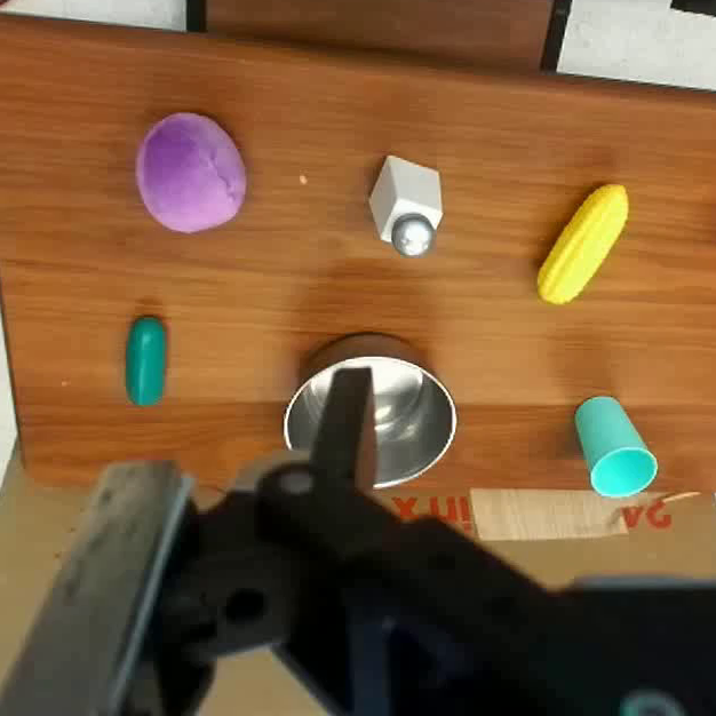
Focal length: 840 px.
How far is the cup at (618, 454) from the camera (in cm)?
64.4
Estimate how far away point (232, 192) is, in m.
0.477
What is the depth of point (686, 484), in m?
0.747
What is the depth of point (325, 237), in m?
0.555
